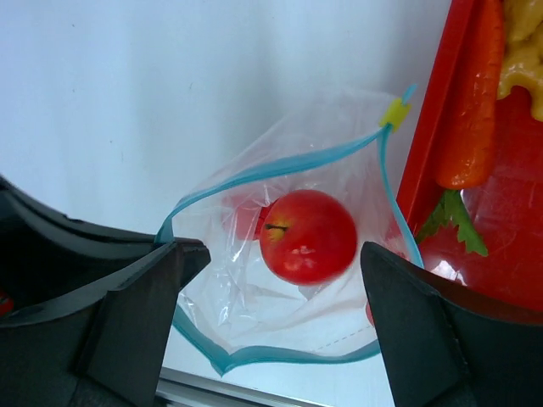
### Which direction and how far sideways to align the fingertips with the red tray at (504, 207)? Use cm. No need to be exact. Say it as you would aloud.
Twenty centimetres to the right

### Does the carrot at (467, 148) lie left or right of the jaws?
Right

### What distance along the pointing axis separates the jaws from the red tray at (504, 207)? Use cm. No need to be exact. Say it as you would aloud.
Ten centimetres

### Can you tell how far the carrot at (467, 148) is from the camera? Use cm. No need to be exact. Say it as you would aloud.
Twenty-six centimetres

